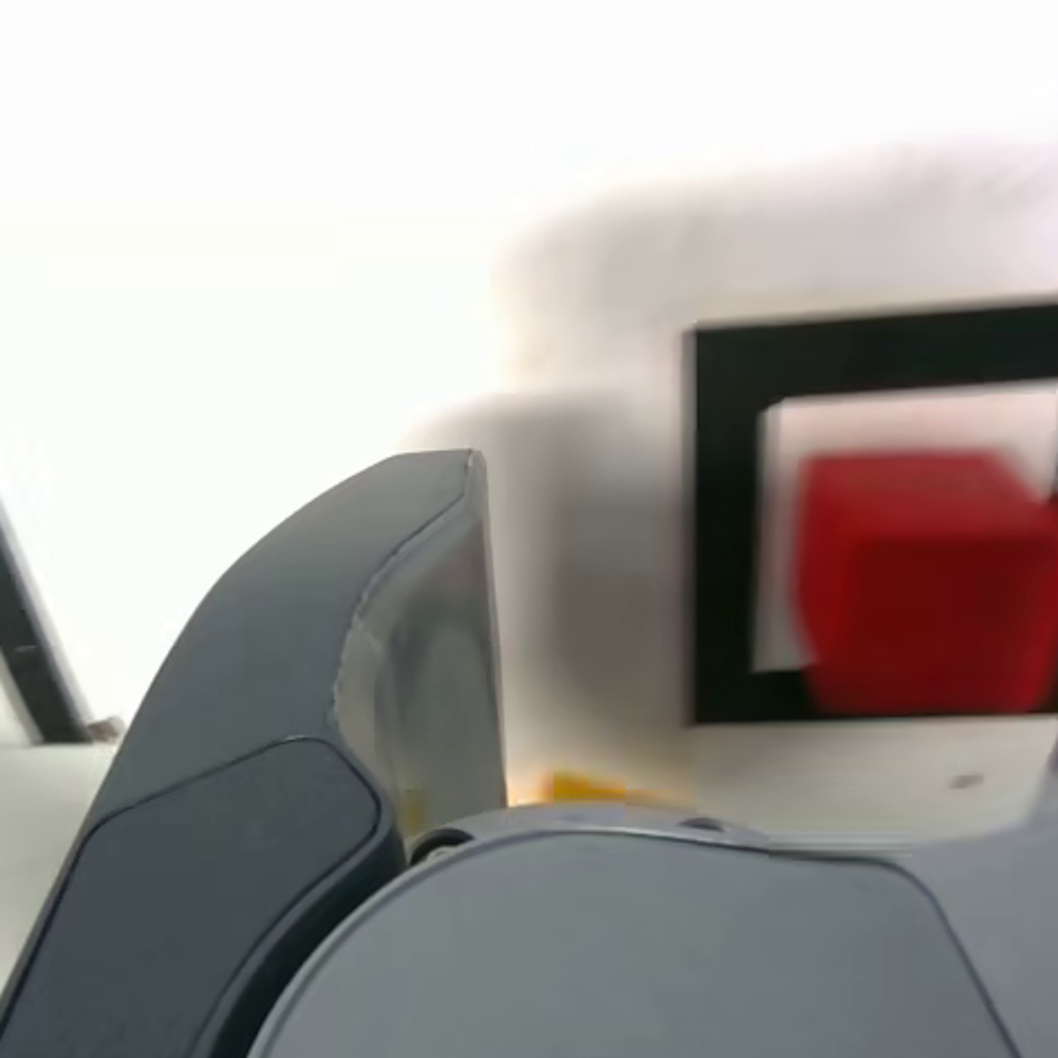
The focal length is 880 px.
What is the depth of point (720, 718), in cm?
22.8
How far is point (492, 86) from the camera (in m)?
0.164
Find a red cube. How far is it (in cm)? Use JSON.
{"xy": [942, 581], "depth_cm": 16.3}
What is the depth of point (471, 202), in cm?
17.4
